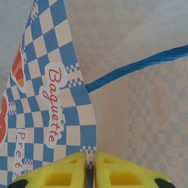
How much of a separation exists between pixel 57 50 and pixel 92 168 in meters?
0.070

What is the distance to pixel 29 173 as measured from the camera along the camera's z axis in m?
0.066

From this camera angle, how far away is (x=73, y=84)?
0.103m

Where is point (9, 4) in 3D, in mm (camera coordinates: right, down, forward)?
(-173, -185, 353)

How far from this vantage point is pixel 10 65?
32.8 cm

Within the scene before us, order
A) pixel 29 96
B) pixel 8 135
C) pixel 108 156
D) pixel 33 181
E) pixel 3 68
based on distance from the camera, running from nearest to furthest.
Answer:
pixel 33 181
pixel 108 156
pixel 29 96
pixel 8 135
pixel 3 68

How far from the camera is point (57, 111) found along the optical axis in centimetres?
11.7

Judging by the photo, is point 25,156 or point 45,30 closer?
point 45,30

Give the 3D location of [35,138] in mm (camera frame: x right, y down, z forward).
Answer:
(-48, 36, 140)

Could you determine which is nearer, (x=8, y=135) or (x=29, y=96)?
(x=29, y=96)

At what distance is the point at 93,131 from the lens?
9.6 cm

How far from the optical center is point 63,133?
11.4 cm

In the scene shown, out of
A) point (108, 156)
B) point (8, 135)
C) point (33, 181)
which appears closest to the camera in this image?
point (33, 181)

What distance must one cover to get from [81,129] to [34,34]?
0.070 metres

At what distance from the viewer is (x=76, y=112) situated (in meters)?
0.104

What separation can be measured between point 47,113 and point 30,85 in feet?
0.086

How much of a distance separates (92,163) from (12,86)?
0.355 ft

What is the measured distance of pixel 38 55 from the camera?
118 mm

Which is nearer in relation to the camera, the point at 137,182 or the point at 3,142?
the point at 137,182

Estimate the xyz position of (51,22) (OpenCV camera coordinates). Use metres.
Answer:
(-0.025, -0.042, 0.103)

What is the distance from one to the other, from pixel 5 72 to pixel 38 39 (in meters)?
0.243

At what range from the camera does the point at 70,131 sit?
10.8 cm

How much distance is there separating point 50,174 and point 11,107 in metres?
0.117
